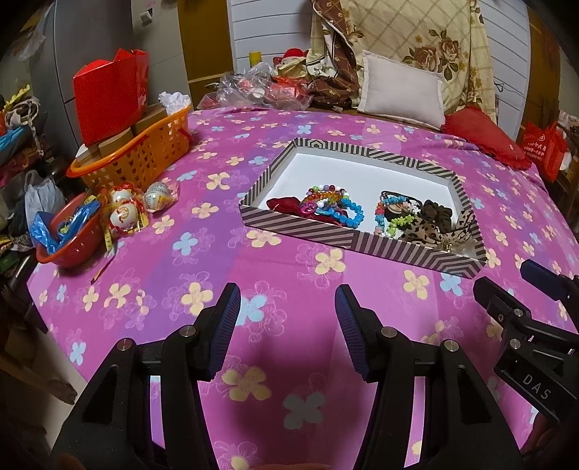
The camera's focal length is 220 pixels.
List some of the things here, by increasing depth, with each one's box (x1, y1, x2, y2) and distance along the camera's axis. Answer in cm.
1. striped cardboard box: [240, 138, 487, 278]; 22.3 cm
2. brown hair scrunchie: [420, 200, 453, 234]; 26.2 cm
3. blue beaded bracelet: [316, 198, 364, 228]; 27.6 cm
4. white round figurine: [110, 203, 138, 231]; 28.7 cm
5. white round figurine: [111, 189, 133, 204]; 30.2 cm
6. white round figurine: [144, 182, 171, 211]; 31.3 cm
7. orange plastic basket: [66, 106, 192, 191]; 35.5 cm
8. white pillow: [358, 50, 445, 130]; 72.2 cm

